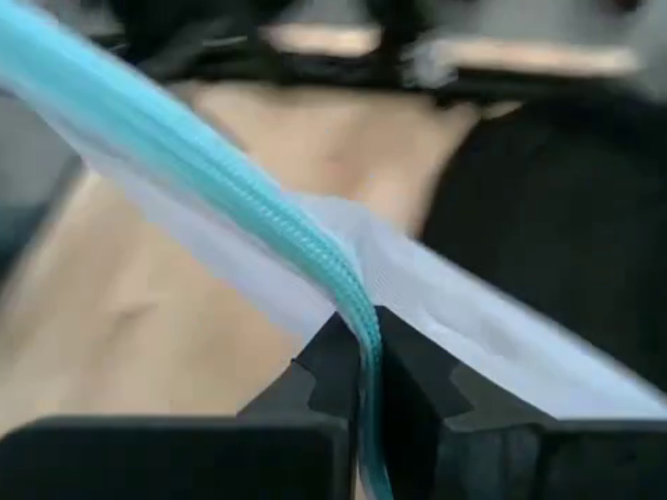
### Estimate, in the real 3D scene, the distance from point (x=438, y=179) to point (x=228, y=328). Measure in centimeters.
29.4

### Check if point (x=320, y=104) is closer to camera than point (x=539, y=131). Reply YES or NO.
NO

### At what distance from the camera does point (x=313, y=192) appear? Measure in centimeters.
52.7

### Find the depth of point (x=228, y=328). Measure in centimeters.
40.6

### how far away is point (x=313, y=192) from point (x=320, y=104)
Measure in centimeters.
17.7

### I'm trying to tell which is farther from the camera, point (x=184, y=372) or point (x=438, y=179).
point (x=438, y=179)

